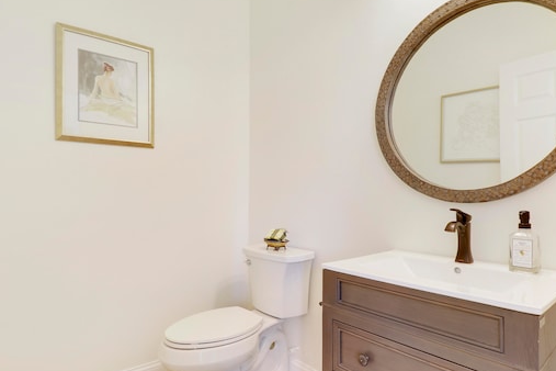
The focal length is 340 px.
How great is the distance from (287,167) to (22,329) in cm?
160

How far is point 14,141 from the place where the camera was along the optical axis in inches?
66.3

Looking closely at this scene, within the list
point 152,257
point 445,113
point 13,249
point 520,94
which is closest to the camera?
point 520,94

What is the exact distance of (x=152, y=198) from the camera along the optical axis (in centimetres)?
206

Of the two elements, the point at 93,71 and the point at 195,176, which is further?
the point at 195,176

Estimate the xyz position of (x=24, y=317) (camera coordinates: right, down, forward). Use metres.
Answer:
(-1.23, 0.64, 1.68)

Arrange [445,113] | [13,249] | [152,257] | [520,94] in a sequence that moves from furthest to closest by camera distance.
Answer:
1. [152,257]
2. [13,249]
3. [445,113]
4. [520,94]

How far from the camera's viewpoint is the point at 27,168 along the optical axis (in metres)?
1.71

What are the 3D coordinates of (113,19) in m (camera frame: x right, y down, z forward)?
(-0.91, -0.92, 1.97)

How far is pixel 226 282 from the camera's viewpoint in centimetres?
234

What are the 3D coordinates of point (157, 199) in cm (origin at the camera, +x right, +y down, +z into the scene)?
(-72, 9, 207)

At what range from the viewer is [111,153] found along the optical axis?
1.93 metres

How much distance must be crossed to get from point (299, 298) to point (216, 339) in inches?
22.4

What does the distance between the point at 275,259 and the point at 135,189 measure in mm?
912

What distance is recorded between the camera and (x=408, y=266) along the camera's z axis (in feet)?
4.37

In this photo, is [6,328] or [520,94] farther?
[6,328]

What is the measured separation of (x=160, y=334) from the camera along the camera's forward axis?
6.74ft

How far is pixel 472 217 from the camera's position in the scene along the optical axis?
4.17 feet

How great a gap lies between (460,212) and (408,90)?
0.60 m

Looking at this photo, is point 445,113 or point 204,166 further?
point 204,166

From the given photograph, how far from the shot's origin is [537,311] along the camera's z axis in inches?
28.9

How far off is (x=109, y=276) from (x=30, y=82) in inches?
41.3

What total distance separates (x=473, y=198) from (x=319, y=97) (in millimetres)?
981
